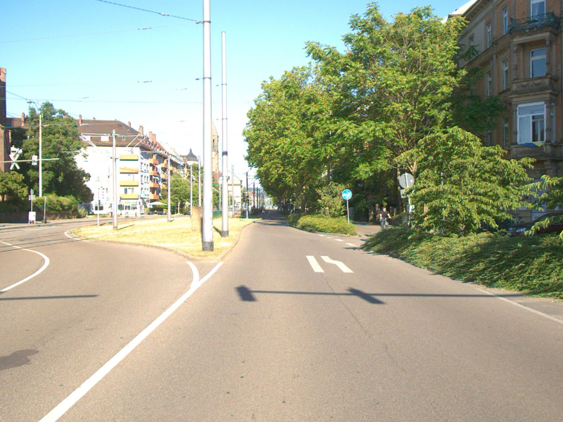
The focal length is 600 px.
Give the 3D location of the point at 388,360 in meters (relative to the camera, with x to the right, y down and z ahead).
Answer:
(1.14, 1.52, 6.35)

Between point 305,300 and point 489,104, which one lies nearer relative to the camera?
point 305,300

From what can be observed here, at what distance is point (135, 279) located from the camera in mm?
13553

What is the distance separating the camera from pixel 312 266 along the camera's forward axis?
16370 mm

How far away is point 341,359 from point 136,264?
38.3 ft

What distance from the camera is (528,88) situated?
119ft

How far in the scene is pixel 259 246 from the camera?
24527 millimetres

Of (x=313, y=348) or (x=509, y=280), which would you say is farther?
(x=509, y=280)

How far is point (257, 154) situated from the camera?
7664cm

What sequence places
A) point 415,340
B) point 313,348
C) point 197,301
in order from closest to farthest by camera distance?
point 313,348 < point 415,340 < point 197,301

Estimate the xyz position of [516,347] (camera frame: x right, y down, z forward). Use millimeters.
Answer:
(2765, 1527, 6987)

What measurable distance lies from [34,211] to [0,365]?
7515 cm

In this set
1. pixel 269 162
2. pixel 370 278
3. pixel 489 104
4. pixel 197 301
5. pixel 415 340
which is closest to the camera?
pixel 415 340

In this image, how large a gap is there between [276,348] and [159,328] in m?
1.81

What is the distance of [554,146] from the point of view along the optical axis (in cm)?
3615

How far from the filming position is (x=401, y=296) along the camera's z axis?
1112 cm

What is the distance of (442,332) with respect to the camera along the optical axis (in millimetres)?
7884

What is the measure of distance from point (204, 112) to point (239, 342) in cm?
1400

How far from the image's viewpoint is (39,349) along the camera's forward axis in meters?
6.89

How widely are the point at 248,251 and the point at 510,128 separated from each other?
2566 cm

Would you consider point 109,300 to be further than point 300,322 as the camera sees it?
Yes

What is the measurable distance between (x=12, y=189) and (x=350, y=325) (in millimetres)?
66694

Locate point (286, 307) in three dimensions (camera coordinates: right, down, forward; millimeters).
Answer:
(81, 1489, 9712)
